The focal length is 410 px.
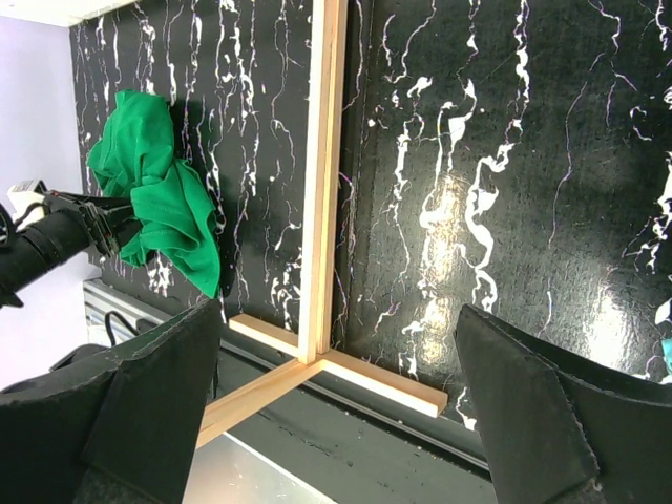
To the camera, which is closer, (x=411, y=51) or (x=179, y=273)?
(x=411, y=51)

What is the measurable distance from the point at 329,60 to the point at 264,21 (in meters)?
0.129

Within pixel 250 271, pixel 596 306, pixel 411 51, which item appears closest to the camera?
pixel 596 306

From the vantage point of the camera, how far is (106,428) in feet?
0.255

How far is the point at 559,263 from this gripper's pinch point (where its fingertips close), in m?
0.219

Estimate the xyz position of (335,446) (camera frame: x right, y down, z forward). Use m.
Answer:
(-0.005, 0.212, 0.456)

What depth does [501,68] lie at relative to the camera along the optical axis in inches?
11.77

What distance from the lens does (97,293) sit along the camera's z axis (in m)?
0.761

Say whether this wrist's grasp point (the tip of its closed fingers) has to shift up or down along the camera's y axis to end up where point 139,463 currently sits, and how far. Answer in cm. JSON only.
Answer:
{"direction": "down", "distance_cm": 2.6}

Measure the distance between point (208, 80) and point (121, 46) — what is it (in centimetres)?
20.7

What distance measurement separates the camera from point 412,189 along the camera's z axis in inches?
14.04

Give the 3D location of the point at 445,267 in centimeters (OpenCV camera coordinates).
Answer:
(9.0, 0.9, 35.0)

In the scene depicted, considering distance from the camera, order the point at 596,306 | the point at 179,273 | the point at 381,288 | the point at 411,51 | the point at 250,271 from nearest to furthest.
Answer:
the point at 596,306
the point at 411,51
the point at 381,288
the point at 250,271
the point at 179,273

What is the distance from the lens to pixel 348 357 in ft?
1.387

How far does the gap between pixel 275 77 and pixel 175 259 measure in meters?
0.258

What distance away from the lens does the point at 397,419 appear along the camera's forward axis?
0.413 metres

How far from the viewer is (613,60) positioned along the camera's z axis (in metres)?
0.260

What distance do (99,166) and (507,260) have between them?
0.549 meters

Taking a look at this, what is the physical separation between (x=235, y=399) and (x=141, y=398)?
0.270 metres

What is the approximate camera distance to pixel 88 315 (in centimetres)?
79.8

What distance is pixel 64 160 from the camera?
2.338 feet

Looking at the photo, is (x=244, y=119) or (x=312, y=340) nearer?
(x=312, y=340)

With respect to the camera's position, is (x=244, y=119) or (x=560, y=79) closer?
(x=560, y=79)

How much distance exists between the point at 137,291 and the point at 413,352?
0.504m

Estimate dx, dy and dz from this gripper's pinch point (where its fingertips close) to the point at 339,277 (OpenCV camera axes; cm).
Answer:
(0.1, 0.2, 27.0)

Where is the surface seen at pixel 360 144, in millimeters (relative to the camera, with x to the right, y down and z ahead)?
(19, -103, 379)

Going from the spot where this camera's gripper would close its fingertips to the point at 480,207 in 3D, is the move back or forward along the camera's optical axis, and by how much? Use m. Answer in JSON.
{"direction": "forward", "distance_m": 0.175}
